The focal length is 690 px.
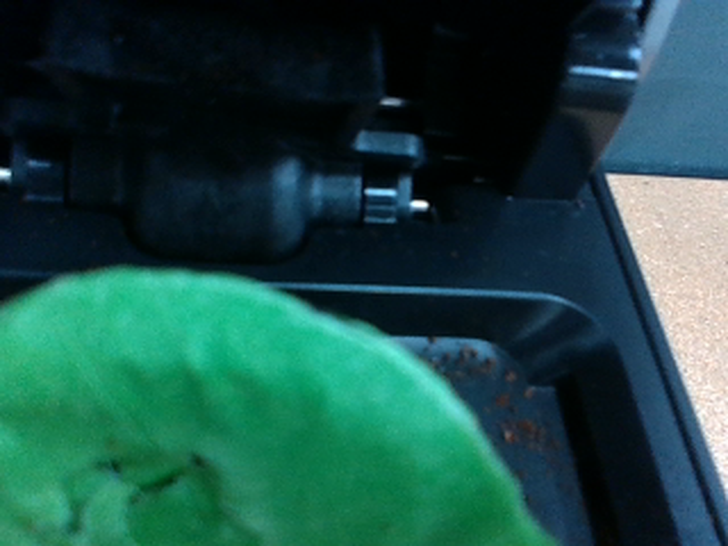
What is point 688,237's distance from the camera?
1.660 feet

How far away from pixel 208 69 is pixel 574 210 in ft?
0.199

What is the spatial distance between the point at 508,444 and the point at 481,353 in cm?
1.3

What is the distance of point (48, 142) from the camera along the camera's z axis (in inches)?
3.50

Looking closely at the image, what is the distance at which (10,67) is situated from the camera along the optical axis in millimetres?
99

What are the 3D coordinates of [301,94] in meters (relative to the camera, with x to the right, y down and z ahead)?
(-0.007, -0.017, 0.067)

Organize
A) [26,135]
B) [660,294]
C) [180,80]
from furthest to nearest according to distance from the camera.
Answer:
1. [660,294]
2. [26,135]
3. [180,80]

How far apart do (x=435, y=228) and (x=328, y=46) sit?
0.036m

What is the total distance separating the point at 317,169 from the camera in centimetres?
9.4

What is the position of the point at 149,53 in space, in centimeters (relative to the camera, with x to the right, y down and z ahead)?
(-2.1, -2.0, 6.5)

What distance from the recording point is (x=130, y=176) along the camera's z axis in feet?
0.288

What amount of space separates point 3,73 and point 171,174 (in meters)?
0.033

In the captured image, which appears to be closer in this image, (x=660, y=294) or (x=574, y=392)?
(x=574, y=392)

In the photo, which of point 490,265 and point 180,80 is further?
point 490,265

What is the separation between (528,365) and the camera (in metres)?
0.098

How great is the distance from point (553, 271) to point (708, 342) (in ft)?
1.327

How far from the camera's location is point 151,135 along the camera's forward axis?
0.085 metres

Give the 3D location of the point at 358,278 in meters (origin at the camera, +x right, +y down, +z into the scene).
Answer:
(-0.002, 0.001, 0.091)

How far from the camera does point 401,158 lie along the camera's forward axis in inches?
3.65

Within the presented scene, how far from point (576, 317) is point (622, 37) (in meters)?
0.037

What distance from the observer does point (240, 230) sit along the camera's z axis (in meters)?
0.088

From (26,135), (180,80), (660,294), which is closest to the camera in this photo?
(180,80)

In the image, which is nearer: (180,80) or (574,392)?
(180,80)
